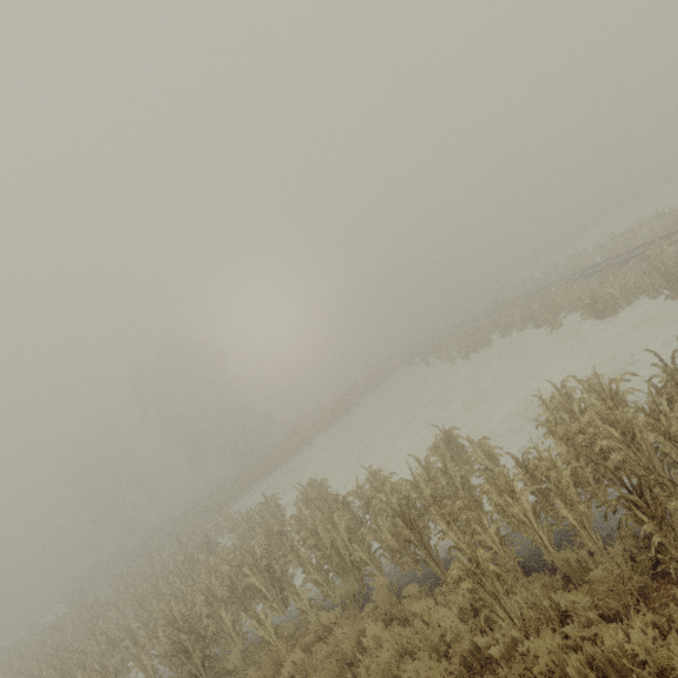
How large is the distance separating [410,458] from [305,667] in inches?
428

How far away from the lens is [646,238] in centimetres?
2608

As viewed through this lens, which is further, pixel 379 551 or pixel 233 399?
pixel 233 399

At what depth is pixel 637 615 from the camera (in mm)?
5103

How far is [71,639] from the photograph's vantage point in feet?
72.2

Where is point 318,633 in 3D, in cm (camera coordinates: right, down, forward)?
(-45, 643, 914)

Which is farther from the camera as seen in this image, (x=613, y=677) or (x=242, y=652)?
(x=242, y=652)

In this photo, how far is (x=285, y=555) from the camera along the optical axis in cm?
1400

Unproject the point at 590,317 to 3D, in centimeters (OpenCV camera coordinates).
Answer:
(1092, -81, 1985)

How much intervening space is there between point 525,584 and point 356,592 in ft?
14.3

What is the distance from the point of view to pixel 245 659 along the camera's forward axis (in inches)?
399

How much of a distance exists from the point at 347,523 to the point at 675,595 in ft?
24.8

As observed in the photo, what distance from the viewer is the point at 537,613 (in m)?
5.84

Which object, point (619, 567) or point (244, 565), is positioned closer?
point (619, 567)

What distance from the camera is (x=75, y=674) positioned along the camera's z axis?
518 inches

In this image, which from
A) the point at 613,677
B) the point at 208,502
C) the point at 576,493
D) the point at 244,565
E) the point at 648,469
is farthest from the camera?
the point at 208,502

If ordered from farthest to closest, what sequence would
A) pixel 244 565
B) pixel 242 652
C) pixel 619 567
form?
pixel 244 565
pixel 242 652
pixel 619 567

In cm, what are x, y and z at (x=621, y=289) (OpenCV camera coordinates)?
(1090, -179, 1770)

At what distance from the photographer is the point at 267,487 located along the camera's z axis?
33.2 metres
